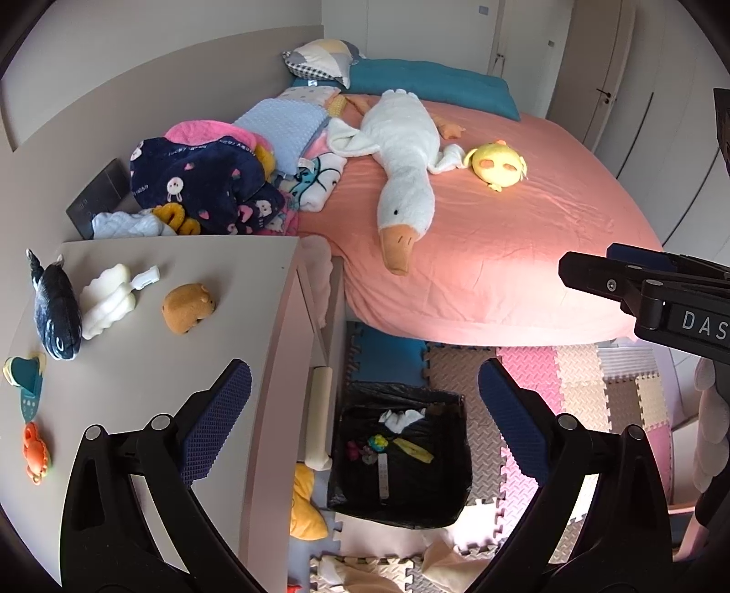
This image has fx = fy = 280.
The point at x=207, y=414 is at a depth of 2.9 inches.
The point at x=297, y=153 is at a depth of 25.9 inches.
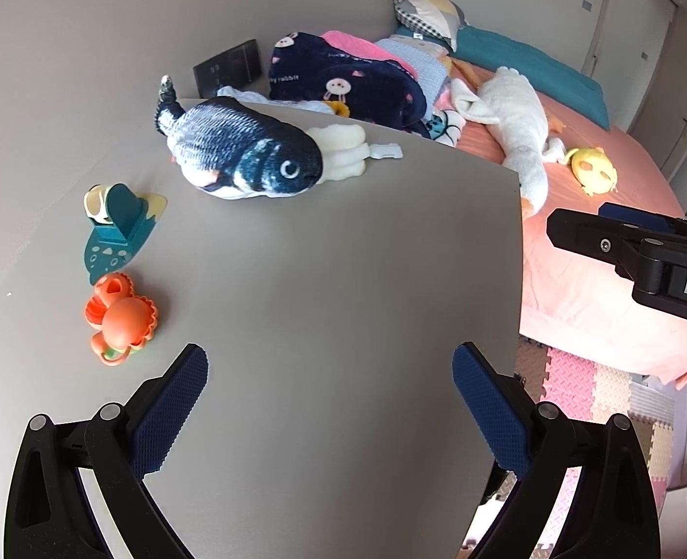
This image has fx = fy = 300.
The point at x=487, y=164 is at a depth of 11.3 inches.
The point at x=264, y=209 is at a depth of 9.3 inches.
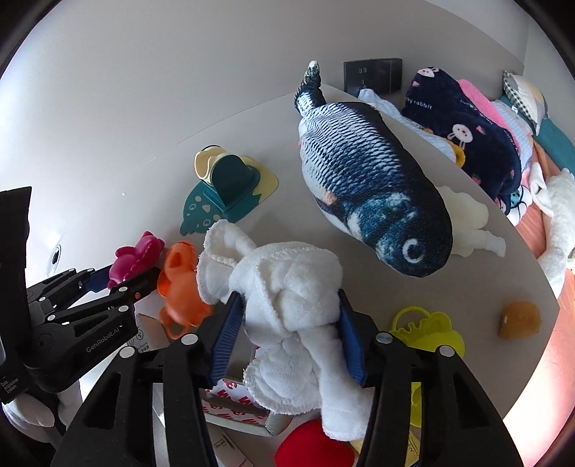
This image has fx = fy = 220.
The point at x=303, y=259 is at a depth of 4.3 inches.
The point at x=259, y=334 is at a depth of 3.9 inches.
